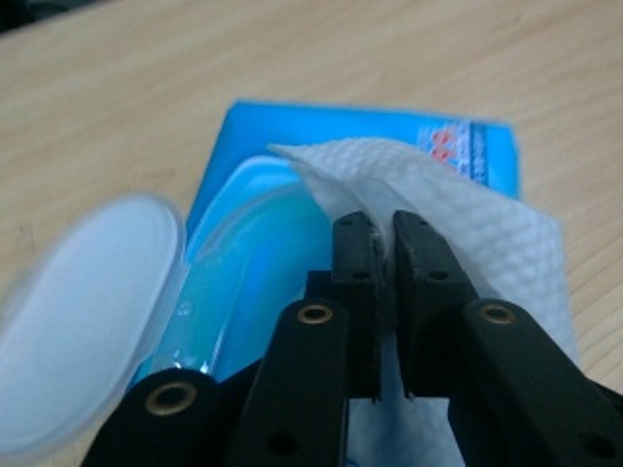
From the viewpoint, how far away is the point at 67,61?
1.018ft

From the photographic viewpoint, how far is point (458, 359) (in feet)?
0.24

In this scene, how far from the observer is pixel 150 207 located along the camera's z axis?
0.510ft

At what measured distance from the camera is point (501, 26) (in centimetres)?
27.4

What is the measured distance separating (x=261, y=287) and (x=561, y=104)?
214 mm

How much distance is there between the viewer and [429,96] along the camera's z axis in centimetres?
25.0

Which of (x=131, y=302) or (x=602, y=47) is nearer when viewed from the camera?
(x=131, y=302)

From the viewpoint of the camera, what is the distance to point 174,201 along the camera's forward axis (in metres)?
0.23

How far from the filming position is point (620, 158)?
0.689ft

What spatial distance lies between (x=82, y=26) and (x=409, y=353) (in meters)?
0.36

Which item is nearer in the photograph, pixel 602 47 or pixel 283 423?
pixel 283 423

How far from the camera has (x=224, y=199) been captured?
145 millimetres

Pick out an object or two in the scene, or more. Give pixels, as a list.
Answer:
- white wet wipe (446,209)
- blue wipes pack (368,133)

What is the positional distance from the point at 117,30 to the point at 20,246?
0.18 m

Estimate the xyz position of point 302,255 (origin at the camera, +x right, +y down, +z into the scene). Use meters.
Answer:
(-0.002, 0.006, 0.119)

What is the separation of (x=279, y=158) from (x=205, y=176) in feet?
0.09

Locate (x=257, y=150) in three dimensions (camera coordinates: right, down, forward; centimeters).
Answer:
(-1.9, -3.0, 15.6)

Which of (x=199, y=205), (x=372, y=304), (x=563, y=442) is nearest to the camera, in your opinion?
(x=563, y=442)
